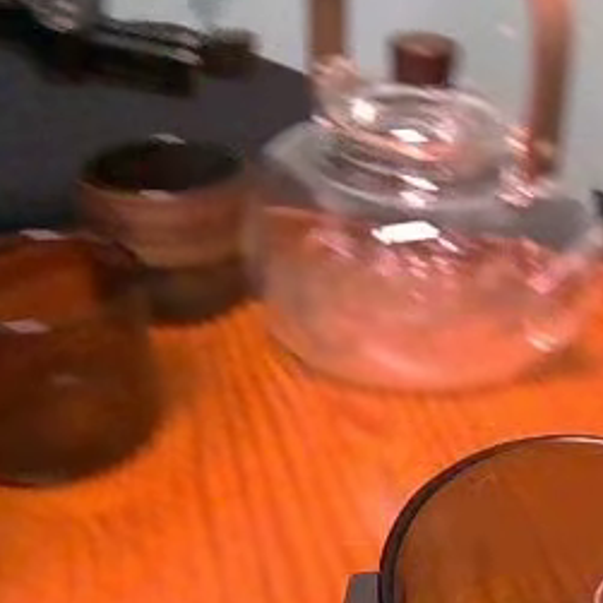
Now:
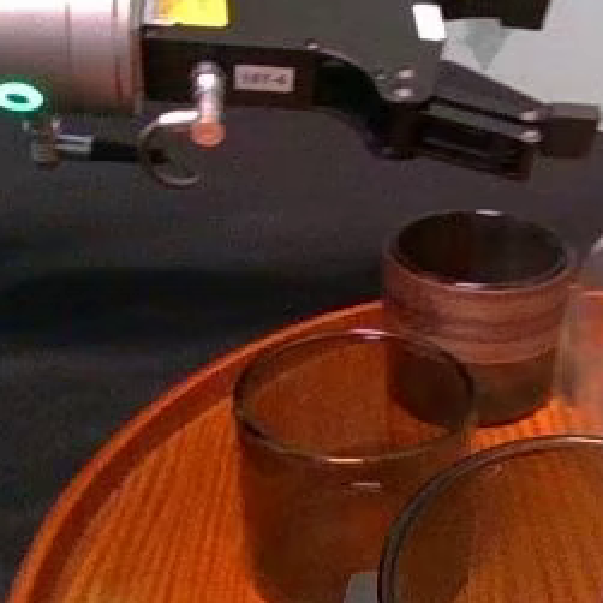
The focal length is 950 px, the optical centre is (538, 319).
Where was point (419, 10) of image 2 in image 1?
out of view
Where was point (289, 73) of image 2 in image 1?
out of view
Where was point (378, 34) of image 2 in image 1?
out of view
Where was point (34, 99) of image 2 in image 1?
out of view
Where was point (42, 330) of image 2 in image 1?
out of view
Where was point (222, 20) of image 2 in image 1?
out of view
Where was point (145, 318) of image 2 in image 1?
out of view
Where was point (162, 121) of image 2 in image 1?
out of view
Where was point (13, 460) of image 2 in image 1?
out of view
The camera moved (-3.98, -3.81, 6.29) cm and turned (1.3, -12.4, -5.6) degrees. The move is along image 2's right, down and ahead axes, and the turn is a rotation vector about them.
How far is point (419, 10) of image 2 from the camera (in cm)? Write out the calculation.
In image 1: out of view, so can't triangulate
Depth by eye: about 34.4 cm
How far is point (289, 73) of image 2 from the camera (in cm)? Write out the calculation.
In image 1: out of view, so can't triangulate
Depth by eye: about 32.0 cm
